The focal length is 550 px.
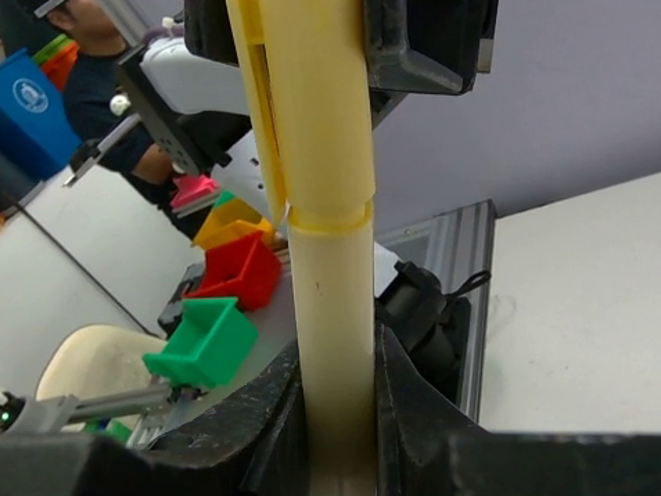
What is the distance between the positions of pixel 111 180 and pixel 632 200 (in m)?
2.504

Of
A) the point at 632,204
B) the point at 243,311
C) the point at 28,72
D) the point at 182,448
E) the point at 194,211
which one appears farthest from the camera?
the point at 28,72

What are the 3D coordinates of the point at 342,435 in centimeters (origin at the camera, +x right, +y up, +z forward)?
(0.2, -3.7, 10.6)

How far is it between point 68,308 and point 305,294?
2.528m

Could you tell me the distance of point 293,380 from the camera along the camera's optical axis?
110 mm

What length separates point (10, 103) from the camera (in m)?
2.421

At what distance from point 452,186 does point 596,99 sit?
0.227 meters

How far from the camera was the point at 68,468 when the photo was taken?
3.8cm

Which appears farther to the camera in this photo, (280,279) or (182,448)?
(280,279)

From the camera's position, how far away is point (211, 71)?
37.6 cm

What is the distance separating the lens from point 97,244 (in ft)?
8.348

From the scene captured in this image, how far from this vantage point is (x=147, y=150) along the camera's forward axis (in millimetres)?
1441

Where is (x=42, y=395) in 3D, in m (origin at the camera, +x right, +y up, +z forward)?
(-0.645, -0.331, 1.240)

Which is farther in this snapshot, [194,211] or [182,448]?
[194,211]

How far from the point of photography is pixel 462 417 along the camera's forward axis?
0.281ft

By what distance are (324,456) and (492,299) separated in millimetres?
583

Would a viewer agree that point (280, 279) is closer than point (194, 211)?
Yes

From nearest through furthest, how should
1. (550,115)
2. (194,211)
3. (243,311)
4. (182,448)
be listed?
(182,448) → (550,115) → (243,311) → (194,211)

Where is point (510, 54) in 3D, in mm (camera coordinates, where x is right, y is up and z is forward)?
(218, 234, 652)

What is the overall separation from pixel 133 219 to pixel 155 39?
95.23 inches

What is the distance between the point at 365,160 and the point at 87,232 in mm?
2679

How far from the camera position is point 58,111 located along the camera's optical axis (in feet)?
8.510

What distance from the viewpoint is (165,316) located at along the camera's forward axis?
2.620 meters
